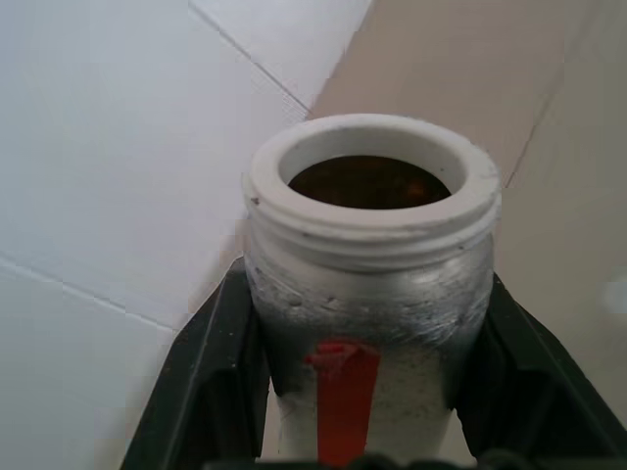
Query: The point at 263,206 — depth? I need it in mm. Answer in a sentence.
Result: The point at 263,206 has a depth from the camera of 57 mm.
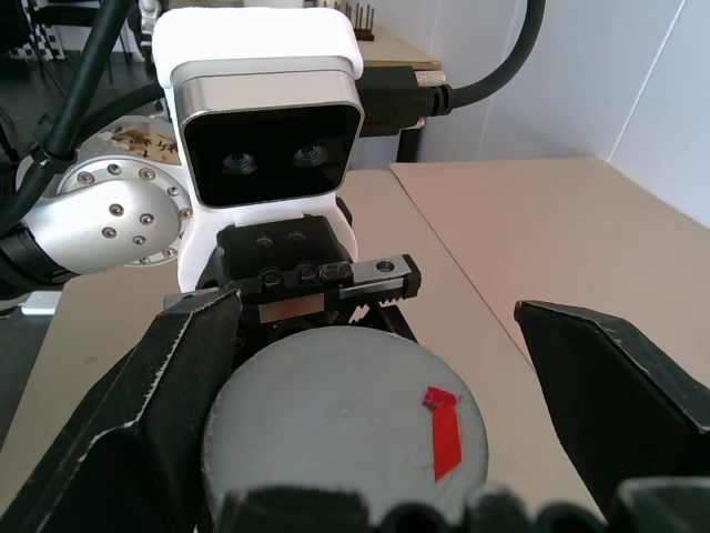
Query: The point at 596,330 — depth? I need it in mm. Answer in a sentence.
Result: The point at 596,330 has a depth from the camera of 74 mm.
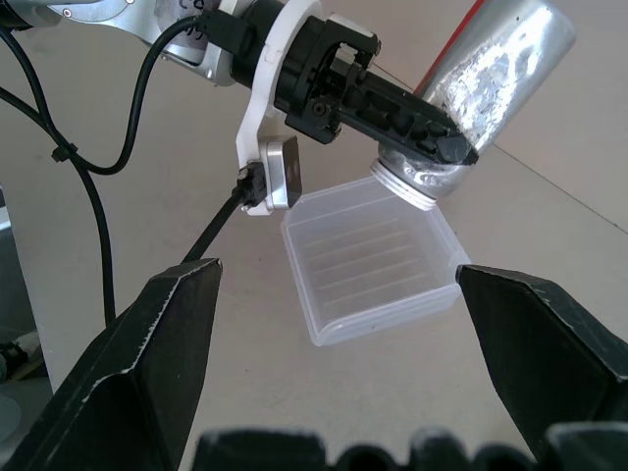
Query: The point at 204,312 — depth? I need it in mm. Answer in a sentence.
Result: The point at 204,312 has a depth from the camera of 90 mm.
